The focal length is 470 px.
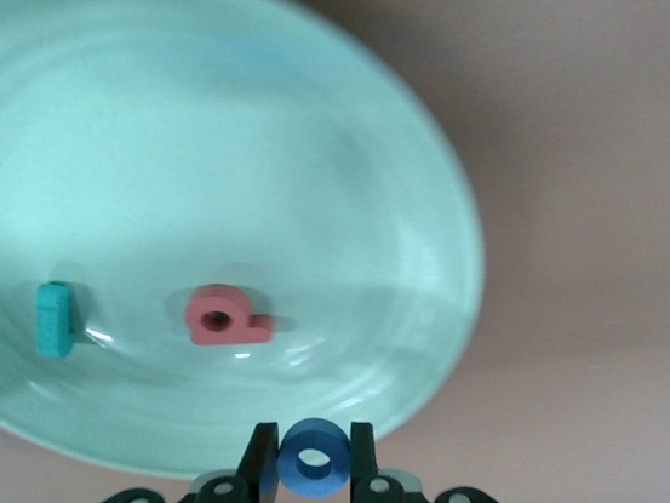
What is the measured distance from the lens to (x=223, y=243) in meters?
0.169

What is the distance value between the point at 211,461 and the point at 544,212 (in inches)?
6.96

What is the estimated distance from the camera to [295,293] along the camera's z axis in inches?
7.11

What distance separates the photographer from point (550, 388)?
8.84 inches

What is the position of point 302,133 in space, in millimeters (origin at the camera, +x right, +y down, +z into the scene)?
(-10, -36, 147)

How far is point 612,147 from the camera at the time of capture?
160 mm

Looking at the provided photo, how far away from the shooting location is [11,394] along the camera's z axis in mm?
186

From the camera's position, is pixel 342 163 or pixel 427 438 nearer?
pixel 342 163

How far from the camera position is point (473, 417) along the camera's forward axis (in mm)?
234

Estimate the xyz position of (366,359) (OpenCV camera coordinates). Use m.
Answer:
(0.013, 0.044, 0.192)

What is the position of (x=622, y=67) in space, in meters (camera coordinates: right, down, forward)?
(0.089, -0.057, 0.146)

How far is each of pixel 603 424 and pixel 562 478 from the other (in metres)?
0.050

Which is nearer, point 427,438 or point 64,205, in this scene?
point 64,205

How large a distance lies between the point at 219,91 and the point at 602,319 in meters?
0.180

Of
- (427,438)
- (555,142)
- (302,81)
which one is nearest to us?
(302,81)

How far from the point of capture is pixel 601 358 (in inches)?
8.44

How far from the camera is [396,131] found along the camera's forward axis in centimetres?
13.4

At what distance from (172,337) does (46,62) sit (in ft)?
0.349

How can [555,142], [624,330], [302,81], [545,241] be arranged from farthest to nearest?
[624,330] > [545,241] > [555,142] > [302,81]

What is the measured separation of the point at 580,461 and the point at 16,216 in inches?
11.73

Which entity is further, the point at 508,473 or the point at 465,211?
the point at 508,473

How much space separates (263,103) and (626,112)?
0.118m

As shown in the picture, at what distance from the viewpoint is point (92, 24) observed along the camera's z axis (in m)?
0.125
